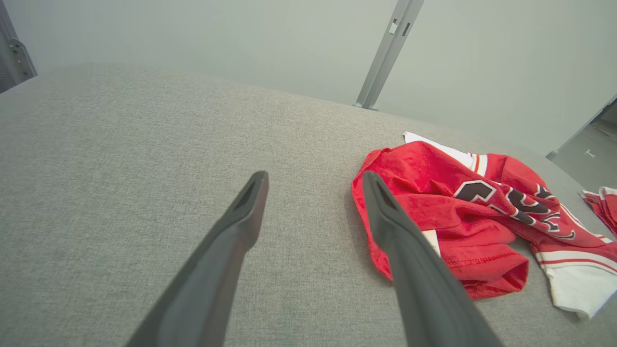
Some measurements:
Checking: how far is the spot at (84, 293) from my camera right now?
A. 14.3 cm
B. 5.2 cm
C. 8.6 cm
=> A
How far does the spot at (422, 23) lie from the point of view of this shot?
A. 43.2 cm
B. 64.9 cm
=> B
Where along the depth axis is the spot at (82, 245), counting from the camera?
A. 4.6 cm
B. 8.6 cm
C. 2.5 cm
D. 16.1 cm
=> D
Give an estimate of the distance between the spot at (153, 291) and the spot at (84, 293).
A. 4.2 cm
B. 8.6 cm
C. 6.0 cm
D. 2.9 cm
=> A
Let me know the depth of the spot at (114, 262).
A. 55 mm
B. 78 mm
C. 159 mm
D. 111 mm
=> C
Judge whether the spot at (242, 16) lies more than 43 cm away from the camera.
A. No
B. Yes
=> B
